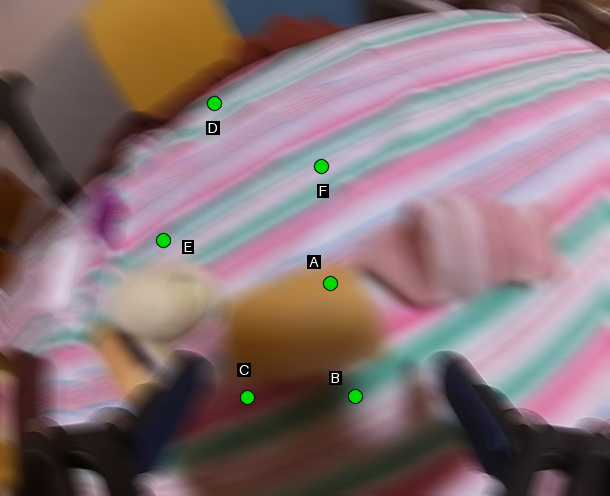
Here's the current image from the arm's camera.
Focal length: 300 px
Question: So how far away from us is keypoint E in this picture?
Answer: 0.241 m.

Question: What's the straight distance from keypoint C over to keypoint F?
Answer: I get 0.172 m.

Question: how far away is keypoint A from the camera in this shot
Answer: That's 0.119 m.

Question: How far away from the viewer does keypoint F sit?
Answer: The depth is 0.226 m.

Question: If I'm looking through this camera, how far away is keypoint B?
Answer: It's about 0.134 m away.

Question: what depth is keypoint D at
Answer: Approximately 0.334 m.

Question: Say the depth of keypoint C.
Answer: It's about 0.149 m away.

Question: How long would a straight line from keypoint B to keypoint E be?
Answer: About 0.202 m.

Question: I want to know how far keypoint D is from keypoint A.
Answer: Estimated: 0.319 m.

